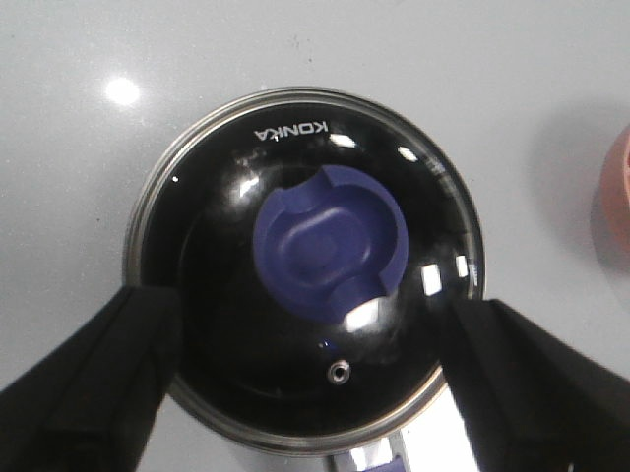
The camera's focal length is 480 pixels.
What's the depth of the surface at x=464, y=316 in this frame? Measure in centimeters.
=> 10.0cm
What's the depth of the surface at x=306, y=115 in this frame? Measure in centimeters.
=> 24.2cm
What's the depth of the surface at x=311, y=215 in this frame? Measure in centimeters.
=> 19.1cm
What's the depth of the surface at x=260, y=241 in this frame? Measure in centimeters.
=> 18.1cm
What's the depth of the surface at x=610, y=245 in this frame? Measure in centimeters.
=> 34.9cm
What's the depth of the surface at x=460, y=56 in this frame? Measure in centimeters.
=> 36.6cm
